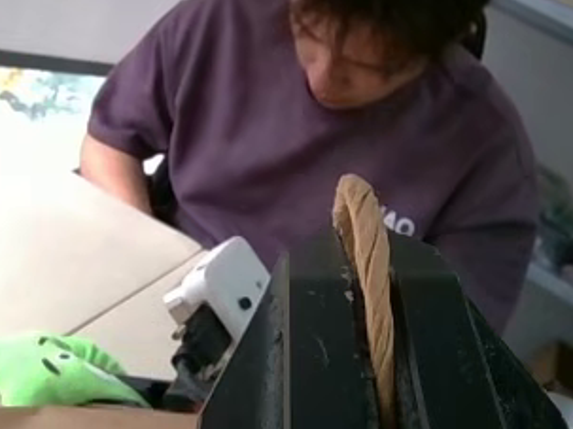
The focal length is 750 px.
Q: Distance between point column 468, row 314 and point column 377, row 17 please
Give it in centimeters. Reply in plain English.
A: The distance is about 65.0cm.
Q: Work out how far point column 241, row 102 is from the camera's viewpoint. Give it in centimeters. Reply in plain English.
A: Maybe 91.2cm.
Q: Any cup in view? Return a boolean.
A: false
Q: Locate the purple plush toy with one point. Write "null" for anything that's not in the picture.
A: null
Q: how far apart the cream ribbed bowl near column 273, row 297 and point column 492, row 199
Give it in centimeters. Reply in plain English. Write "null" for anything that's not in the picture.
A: null
